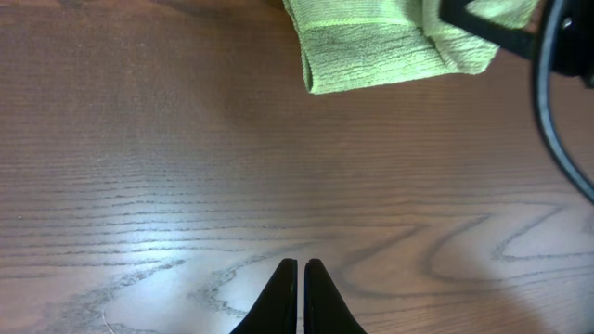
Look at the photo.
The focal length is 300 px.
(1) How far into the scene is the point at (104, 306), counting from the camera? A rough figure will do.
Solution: 22 cm
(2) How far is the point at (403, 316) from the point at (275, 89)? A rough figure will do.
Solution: 25 cm
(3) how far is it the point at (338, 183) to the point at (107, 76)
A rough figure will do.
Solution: 19 cm
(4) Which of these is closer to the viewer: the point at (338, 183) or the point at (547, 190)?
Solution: The point at (338, 183)
